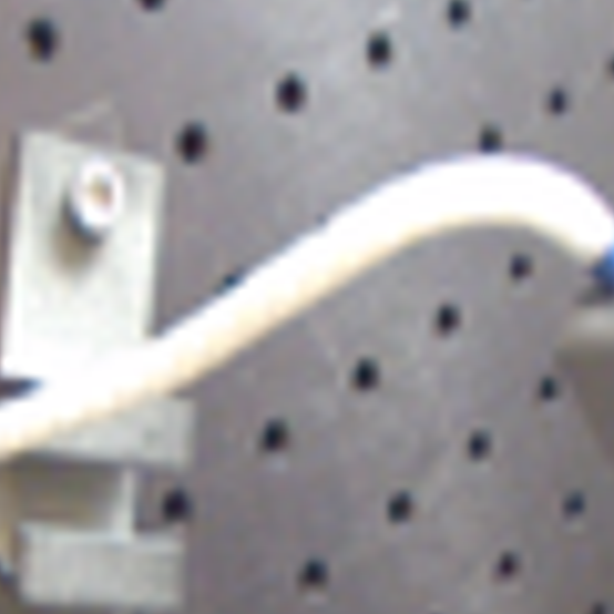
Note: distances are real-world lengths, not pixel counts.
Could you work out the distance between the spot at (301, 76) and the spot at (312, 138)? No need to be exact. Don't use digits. Ten millimetres
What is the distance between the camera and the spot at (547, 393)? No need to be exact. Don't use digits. Two hundred sixty-seven millimetres
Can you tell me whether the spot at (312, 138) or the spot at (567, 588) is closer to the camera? The spot at (312, 138)
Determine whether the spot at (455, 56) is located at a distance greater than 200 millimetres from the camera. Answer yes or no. Yes
